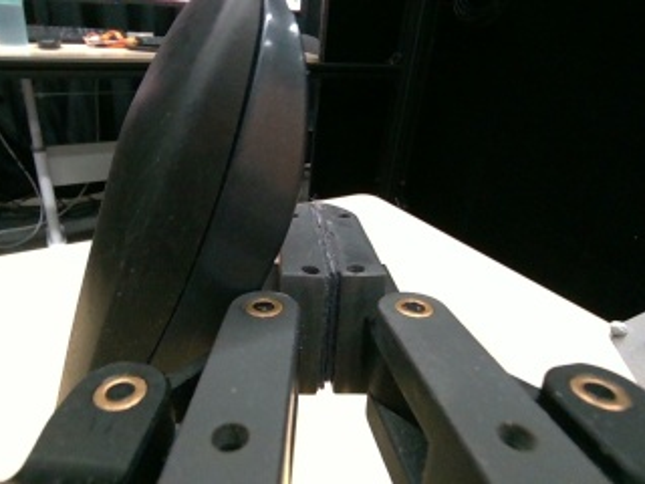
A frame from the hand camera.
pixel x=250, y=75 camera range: 0.077 m
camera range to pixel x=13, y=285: 0.385 m
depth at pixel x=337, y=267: 0.091 m
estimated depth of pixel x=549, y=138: 1.069 m
